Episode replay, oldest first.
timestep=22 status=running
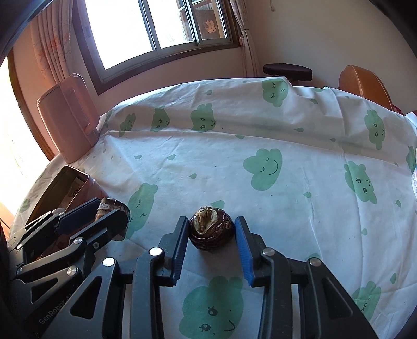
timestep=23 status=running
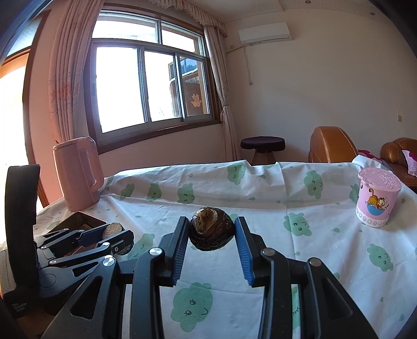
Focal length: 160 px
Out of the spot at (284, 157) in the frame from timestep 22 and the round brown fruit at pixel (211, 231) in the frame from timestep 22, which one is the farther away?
The spot at (284, 157) in the frame from timestep 22

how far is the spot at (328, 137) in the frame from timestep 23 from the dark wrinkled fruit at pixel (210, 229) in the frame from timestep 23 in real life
1304 mm

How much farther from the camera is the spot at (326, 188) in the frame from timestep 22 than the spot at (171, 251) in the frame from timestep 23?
54 mm

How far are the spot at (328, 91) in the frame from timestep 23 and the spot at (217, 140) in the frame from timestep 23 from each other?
1832 mm

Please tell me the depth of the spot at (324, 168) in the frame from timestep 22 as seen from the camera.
152 mm

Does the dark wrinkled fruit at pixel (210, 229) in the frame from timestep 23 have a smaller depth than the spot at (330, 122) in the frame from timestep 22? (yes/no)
Yes

